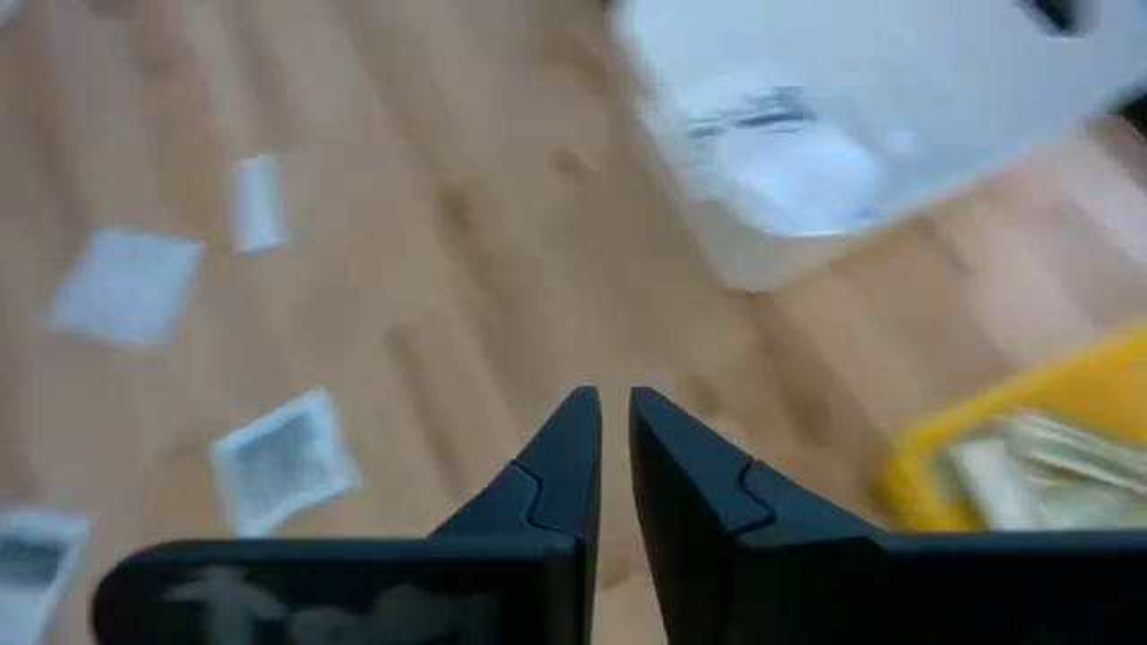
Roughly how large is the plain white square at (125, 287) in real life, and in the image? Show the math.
Actual size ≈ 6.4 cm
Edges: (113, 343), (139, 231)
Size in pixels = √((139 − 113)² + (343 − 231)²) = 115 px
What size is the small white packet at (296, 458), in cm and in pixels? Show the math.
Actual size ≈ 6.0 cm
Edges: (223, 497), (340, 435)
Size in pixels = √((340 − 223)² + (497 − 435)²) = 132 px
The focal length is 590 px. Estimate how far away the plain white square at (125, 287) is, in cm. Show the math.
Distance from the camera = focal length × actual size ÷ size in pixels = 590 × 6.4 ÷ 115 = 32.8 cm
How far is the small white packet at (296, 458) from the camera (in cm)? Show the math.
Distance from the camera = focal length × actual size ÷ size in pixels = 590 × 6.0 ÷ 132 = 26.8 cm
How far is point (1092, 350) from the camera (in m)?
0.268
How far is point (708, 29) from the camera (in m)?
0.291
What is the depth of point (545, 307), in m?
0.293
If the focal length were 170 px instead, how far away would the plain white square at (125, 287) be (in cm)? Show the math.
Distance from the camera = focal length × actual size ÷ size in pixels = 170 × 6.4 ÷ 115 = 9.5 cm
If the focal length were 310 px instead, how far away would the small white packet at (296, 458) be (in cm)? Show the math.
Distance from the camera = focal length × actual size ÷ size in pixels = 310 × 6.0 ÷ 132 = 14.1 cm
